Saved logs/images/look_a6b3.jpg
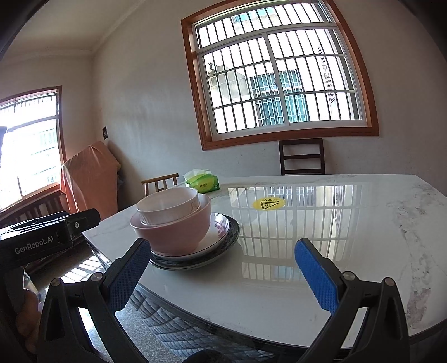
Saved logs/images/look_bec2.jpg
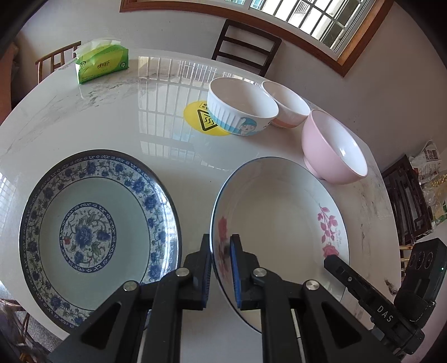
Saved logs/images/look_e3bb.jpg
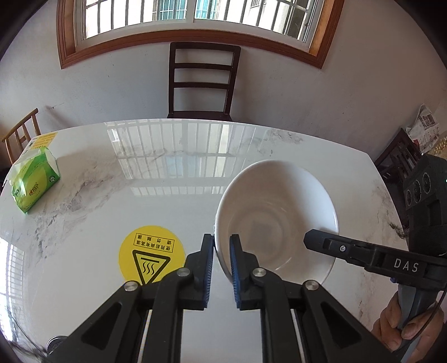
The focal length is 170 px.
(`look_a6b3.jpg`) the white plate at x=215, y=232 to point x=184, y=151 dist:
1426 mm
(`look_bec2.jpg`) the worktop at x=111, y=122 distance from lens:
218 mm
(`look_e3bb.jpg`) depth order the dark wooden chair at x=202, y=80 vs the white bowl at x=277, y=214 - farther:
the dark wooden chair
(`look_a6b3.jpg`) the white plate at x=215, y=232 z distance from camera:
351 mm
